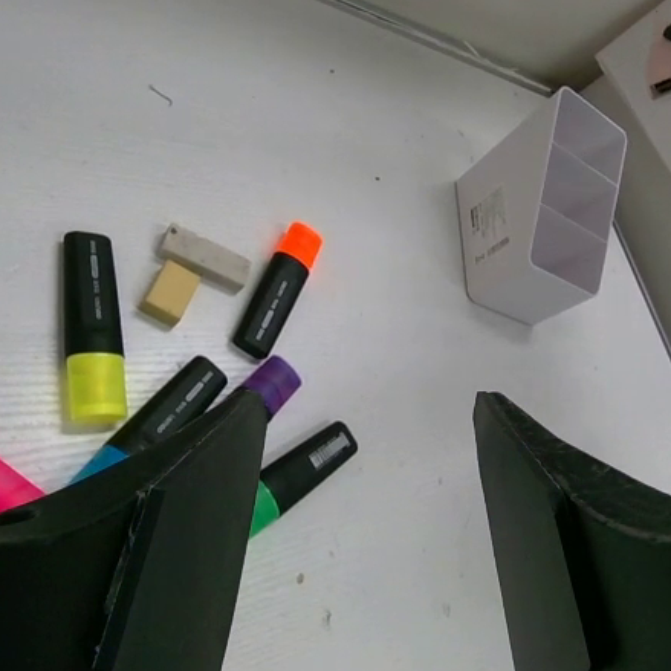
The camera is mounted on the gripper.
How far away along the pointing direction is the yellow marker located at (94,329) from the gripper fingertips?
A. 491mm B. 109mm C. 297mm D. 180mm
B. 109mm
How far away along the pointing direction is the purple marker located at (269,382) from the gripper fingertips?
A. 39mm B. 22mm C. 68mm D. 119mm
D. 119mm
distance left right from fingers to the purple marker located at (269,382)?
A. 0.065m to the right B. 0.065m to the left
B. 0.065m to the left
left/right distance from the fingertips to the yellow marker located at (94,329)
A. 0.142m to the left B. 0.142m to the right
A. 0.142m to the left
